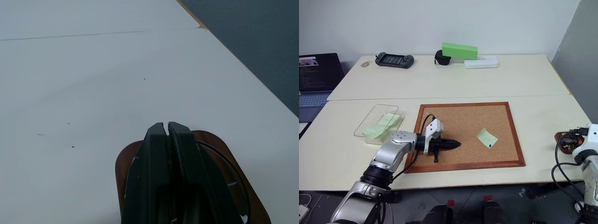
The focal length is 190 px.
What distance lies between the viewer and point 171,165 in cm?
6.5

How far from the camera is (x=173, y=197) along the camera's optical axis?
6.3 centimetres

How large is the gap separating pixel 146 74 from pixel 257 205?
169 mm

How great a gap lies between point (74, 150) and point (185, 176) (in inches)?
4.54

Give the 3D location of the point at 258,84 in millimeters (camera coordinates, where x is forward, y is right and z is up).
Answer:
(233, 142, 35)

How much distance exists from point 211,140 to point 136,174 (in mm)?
95

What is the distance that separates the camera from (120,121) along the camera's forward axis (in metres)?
0.172

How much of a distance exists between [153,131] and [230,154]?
83 mm

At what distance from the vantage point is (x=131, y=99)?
0.194 meters

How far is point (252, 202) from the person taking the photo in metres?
0.109

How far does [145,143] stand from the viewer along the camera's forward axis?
0.076 meters

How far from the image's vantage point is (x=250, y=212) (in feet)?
0.342

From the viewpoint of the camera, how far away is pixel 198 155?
6.7 cm

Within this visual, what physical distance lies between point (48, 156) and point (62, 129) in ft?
0.087

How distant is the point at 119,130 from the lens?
0.165 meters

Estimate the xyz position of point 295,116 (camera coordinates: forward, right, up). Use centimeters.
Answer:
(19.8, 16.2, -0.5)

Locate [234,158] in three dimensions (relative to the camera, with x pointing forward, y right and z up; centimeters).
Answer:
(13.1, 6.2, -3.4)

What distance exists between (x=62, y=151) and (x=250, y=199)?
5.45 inches
